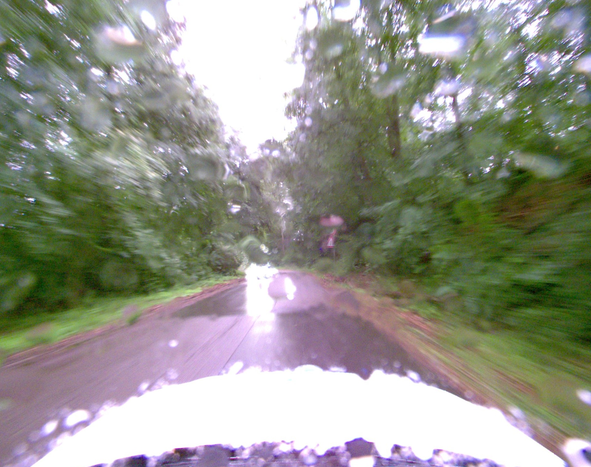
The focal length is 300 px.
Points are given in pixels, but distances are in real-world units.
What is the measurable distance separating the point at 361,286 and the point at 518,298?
33.5 feet

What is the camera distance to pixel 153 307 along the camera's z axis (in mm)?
10099

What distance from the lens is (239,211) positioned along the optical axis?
41.1 meters

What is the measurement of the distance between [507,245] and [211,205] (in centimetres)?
2903

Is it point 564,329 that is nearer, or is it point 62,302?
point 564,329

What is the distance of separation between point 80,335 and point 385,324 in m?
6.95

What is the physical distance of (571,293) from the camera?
637 cm

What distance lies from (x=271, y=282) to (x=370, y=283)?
7.10 metres

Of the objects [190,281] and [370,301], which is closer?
[370,301]

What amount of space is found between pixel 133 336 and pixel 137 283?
1134 centimetres

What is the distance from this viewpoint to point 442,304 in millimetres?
8778

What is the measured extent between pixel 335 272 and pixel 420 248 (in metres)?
13.5

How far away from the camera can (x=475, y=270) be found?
8.67 metres

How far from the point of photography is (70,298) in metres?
10.5

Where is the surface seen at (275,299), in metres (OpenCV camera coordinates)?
(-0.78, 2.56, 11.41)

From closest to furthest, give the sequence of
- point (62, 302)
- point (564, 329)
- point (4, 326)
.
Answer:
1. point (564, 329)
2. point (4, 326)
3. point (62, 302)

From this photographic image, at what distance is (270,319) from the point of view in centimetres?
748

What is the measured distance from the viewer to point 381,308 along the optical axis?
883cm

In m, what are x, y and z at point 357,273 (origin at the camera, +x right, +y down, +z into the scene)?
(4.19, 2.69, 19.98)

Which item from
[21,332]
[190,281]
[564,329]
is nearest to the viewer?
[564,329]

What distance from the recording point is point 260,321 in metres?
7.19

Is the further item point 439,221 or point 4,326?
point 439,221

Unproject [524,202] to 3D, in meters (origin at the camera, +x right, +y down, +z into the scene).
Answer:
(8.79, -1.13, 11.73)
